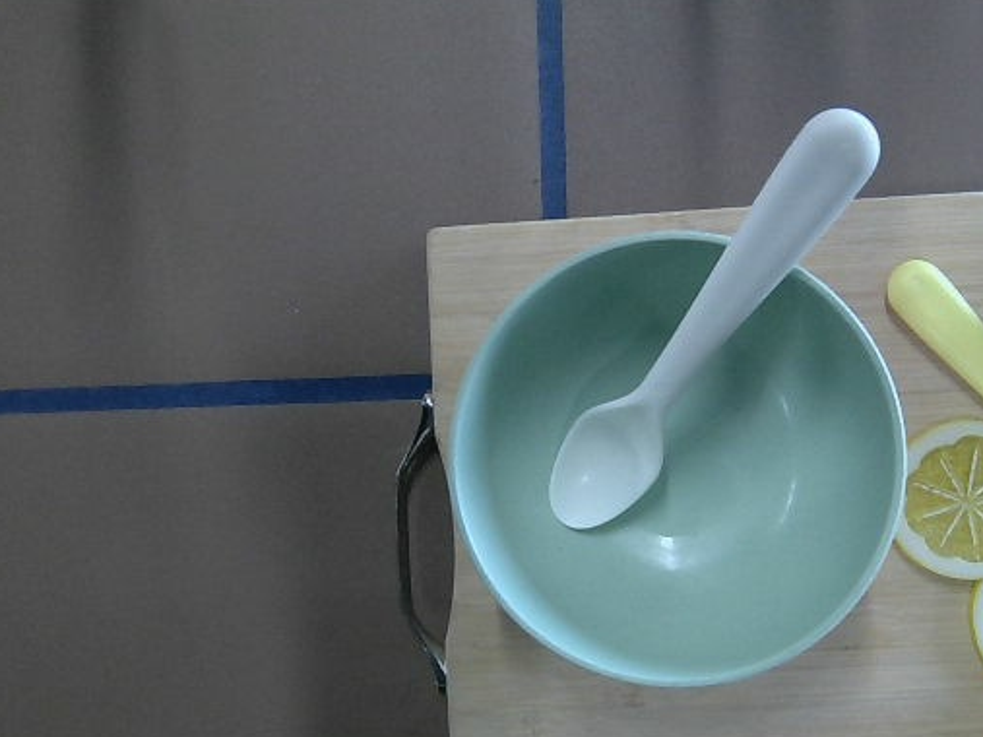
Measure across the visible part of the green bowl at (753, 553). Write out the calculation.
Actual span ≈ 13.4 cm
Edges: (677, 233), (677, 685)
Span in the image = 685 − 233 = 452 px
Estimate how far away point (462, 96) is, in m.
0.36
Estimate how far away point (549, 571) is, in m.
0.30
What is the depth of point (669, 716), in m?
0.34
